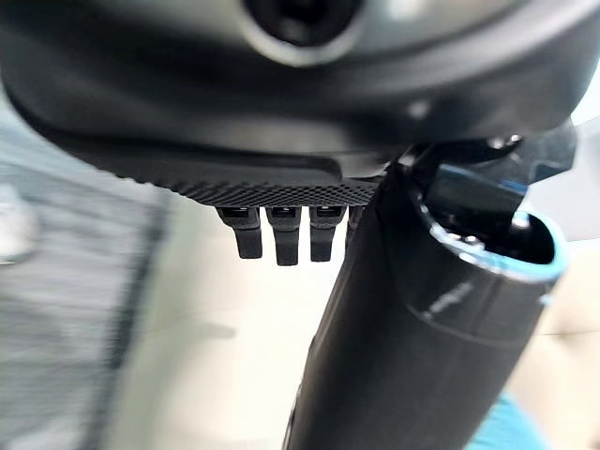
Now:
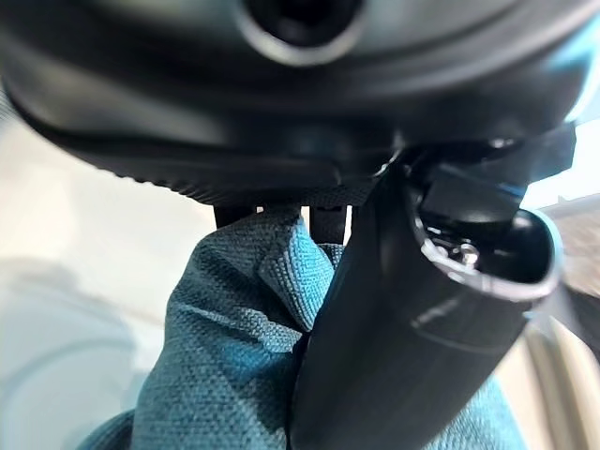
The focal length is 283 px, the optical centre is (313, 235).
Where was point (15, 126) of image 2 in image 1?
hidden
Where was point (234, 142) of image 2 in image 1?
on the gripper
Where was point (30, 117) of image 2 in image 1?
on the gripper
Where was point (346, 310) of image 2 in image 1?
on the gripper
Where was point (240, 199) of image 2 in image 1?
on the gripper
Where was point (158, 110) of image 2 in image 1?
on the gripper
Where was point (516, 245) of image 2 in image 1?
on the gripper
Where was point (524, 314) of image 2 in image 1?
on the gripper
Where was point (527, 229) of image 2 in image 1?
on the gripper
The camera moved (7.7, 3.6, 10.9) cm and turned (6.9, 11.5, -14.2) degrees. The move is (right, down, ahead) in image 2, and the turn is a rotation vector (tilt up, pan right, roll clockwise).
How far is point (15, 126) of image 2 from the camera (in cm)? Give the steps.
Match in image 1: hidden, so can't triangulate
Depth by eye ≈ 19.7 cm
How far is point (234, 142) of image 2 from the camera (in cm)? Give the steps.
Match in image 1: it moves with the camera, so can't triangulate
Depth by eye ≈ 5.7 cm
